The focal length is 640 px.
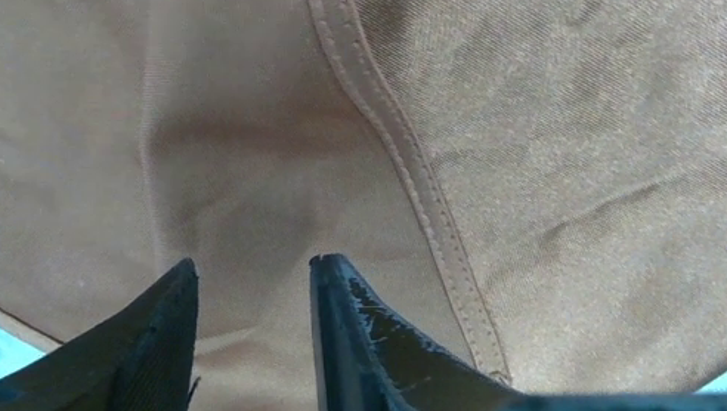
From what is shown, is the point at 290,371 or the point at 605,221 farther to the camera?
the point at 290,371

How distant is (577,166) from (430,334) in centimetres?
6.3

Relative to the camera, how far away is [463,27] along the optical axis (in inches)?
5.38

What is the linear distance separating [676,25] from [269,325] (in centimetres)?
12.6

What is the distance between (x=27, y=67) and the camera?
0.456ft

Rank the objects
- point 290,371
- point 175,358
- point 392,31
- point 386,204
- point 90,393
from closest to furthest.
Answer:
1. point 90,393
2. point 175,358
3. point 392,31
4. point 386,204
5. point 290,371

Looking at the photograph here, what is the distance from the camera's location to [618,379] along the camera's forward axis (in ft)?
0.637

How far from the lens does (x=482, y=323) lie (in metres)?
0.183

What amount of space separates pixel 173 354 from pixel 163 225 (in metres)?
0.060

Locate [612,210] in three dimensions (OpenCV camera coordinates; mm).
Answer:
(60, 1, 163)

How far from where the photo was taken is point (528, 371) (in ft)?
0.634

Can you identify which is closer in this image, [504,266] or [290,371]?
[504,266]

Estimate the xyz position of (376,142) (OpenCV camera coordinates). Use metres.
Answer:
(0.003, -0.015, 0.151)

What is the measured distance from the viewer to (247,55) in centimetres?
13.8

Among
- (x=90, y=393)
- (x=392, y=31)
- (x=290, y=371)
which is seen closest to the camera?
(x=90, y=393)

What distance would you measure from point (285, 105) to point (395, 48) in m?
0.028

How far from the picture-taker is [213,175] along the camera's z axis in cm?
15.5

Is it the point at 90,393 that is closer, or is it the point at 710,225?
the point at 90,393

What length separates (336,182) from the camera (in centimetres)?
15.7

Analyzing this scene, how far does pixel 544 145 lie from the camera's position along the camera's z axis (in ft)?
0.501

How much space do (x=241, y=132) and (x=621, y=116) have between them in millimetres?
87

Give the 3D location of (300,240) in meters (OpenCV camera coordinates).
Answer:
(-0.017, 0.009, 0.167)

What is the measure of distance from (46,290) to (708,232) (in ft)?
0.582
